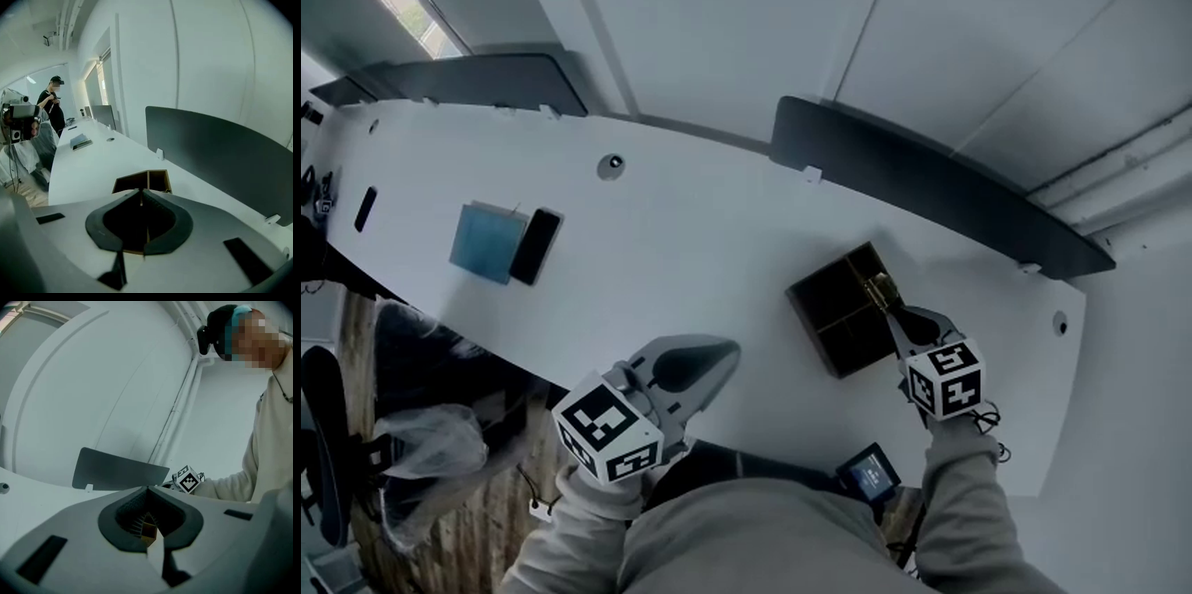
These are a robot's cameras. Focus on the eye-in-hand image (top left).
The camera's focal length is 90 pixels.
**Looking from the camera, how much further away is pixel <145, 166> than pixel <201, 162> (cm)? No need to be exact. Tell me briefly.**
The range offset of pixel <145, 166> beyond pixel <201, 162> is 12 centimeters.

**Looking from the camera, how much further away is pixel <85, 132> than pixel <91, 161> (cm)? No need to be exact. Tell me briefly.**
The range offset of pixel <85, 132> beyond pixel <91, 161> is 42 centimeters.

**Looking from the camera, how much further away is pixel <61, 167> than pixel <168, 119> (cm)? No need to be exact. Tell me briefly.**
The range offset of pixel <61, 167> beyond pixel <168, 119> is 8 centimeters.

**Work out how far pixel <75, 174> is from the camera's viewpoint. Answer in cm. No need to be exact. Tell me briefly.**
The distance from the camera to pixel <75, 174> is 37 centimeters.

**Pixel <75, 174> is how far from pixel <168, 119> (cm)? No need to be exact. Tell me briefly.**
The direct distance between pixel <168, 119> and pixel <75, 174> works out to 54 centimeters.

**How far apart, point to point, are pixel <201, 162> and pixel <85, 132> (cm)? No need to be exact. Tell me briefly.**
Pixel <201, 162> and pixel <85, 132> sit about 113 centimeters from each other.

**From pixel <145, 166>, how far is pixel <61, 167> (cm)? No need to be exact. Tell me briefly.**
The real-world distance between pixel <145, 166> and pixel <61, 167> is approximately 56 centimeters.

